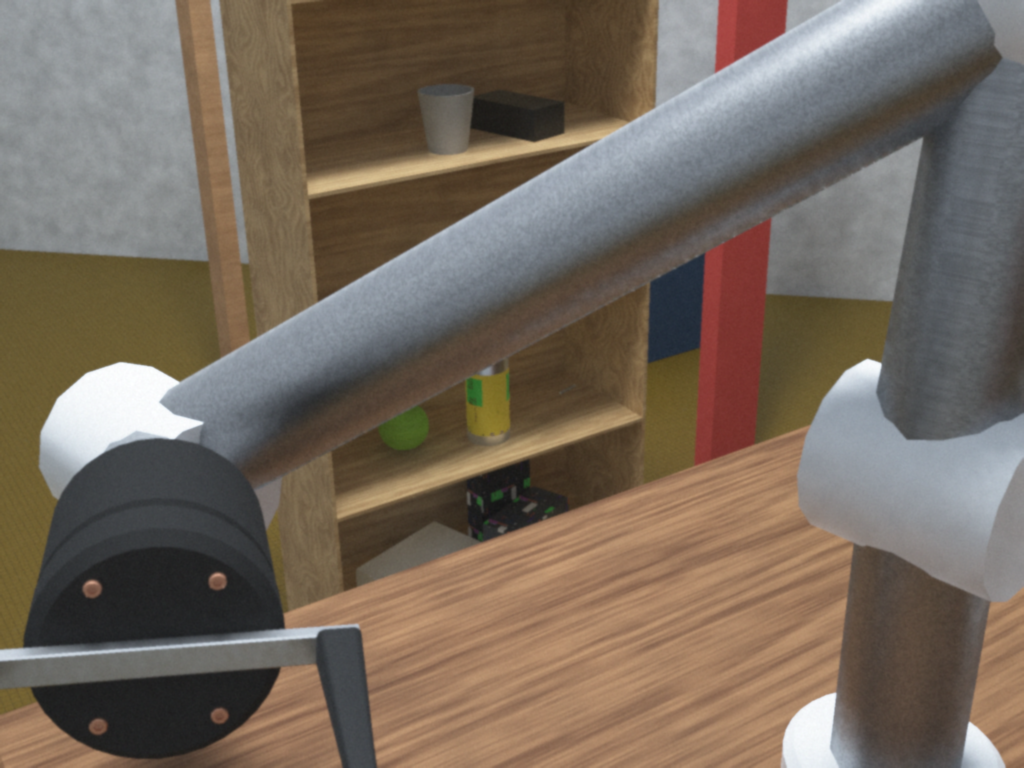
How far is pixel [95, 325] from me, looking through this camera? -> 131.1 inches
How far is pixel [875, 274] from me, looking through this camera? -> 132.6 inches
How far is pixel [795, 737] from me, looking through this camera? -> 20.7 inches
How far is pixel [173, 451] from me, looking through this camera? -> 16.6 inches
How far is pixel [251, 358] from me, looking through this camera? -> 18.6 inches
